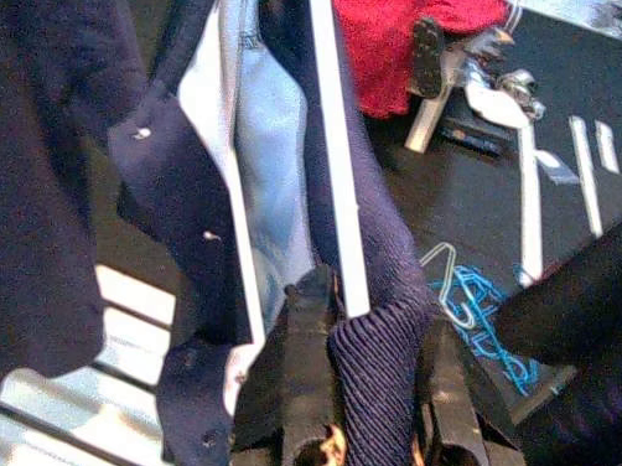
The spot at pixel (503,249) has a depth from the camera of 121.6 centimeters.
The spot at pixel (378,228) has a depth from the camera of 9.4 centimeters.
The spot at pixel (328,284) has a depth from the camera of 8.5 centimeters.
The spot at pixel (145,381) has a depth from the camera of 84.8 centimeters.
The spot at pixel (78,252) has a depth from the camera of 49.2 centimeters.
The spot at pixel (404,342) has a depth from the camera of 7.5 centimeters.
